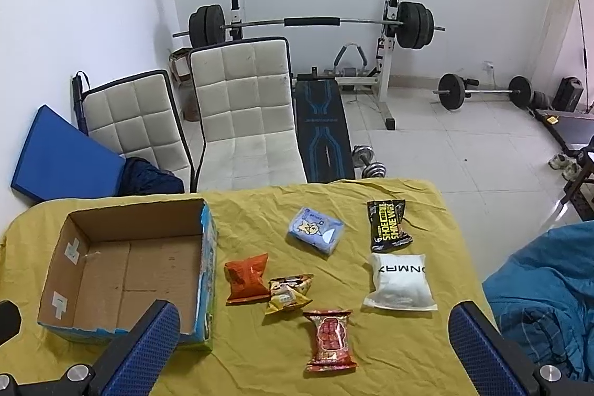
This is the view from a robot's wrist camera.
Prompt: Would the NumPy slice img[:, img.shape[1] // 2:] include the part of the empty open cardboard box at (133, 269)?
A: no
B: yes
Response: A

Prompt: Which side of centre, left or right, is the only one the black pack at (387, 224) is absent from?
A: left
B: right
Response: A

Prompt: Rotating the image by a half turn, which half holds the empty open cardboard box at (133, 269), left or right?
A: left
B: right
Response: B

